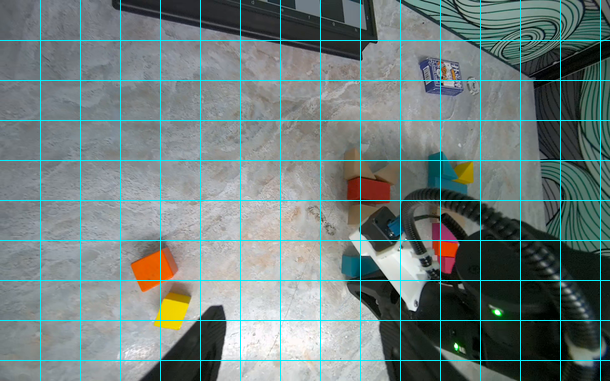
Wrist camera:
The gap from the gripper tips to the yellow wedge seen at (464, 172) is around 44.3 cm.
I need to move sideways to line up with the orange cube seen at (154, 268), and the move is 14.6 cm to the left.
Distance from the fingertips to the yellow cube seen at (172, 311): 19.1 cm.
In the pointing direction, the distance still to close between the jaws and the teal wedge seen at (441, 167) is 30.0 cm.
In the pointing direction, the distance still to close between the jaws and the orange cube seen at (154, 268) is 9.6 cm.
